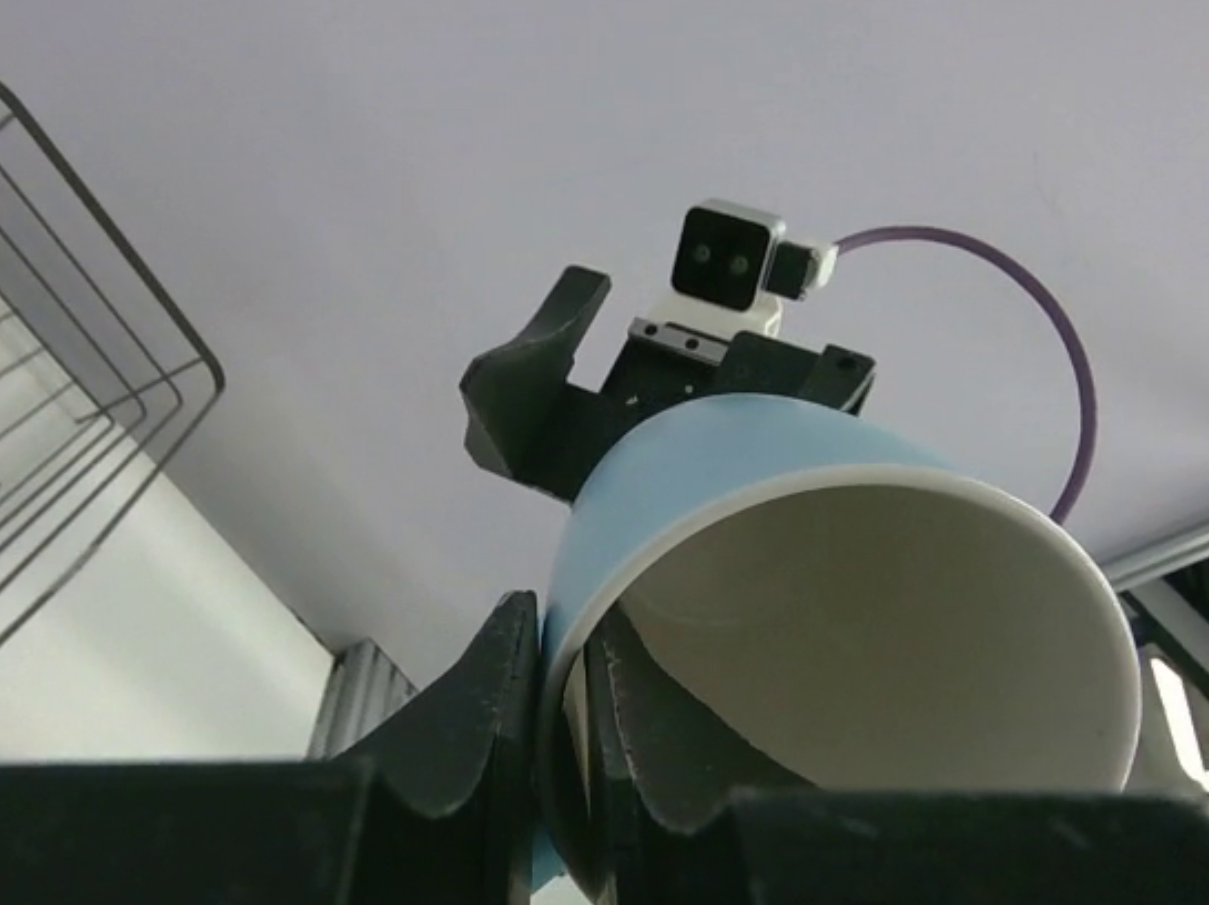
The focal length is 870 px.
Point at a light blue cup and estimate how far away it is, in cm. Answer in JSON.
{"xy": [895, 626], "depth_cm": 16.8}
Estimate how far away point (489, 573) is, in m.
0.859
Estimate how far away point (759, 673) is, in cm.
19.1
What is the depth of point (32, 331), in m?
0.643
